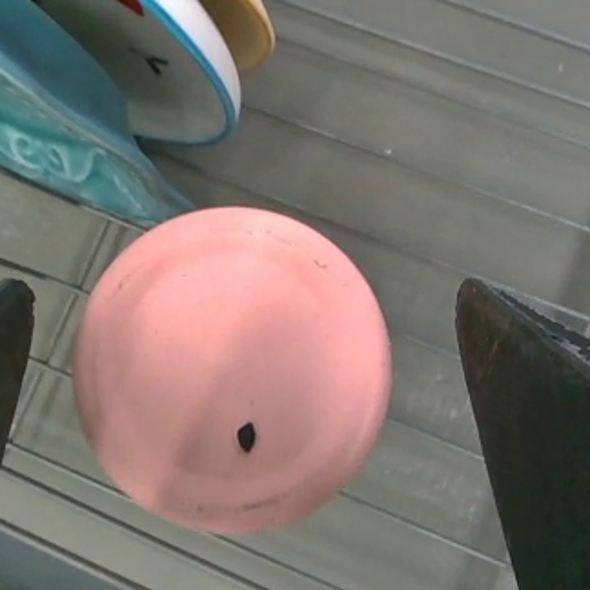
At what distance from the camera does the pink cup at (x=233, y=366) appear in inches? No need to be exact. About 5 inches.
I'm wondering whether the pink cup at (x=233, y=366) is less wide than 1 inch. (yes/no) no
